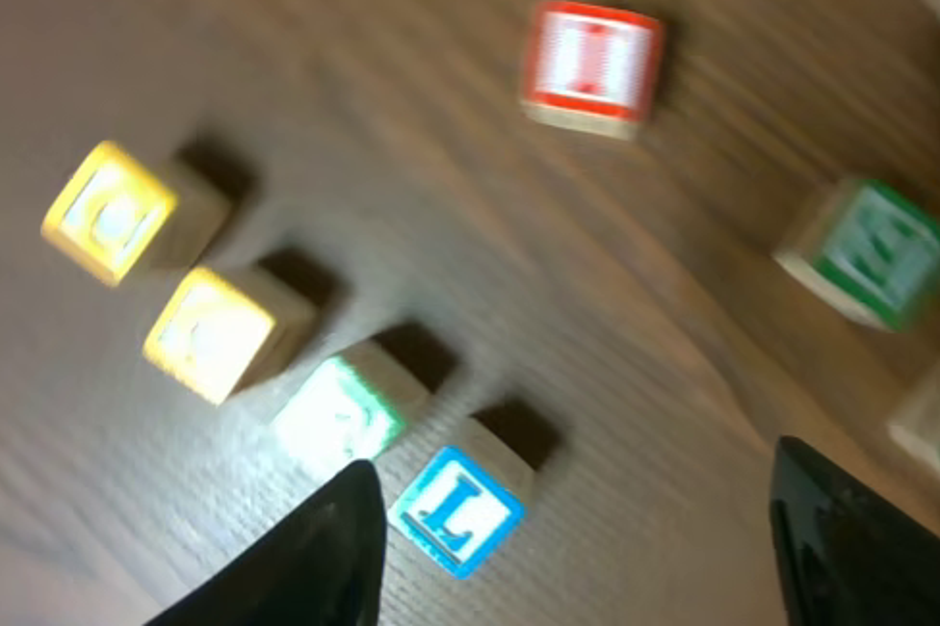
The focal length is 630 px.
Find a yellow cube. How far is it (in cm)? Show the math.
Position in the image: (234, 324)
Opposite edges: (191, 388), (269, 274)
Apparent span = √((269 - 191)² + (388 - 274)²) = 138 px
True span ≈ 4.2 cm
Distance from the camera = focal length · true span / apparent span = 630 · 4.2 / 138 = 19.2 cm
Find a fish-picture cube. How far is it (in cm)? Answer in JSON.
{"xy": [594, 49], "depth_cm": 17.3}
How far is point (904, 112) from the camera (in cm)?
19.8
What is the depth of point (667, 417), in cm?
20.7
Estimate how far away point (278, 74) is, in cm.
20.8
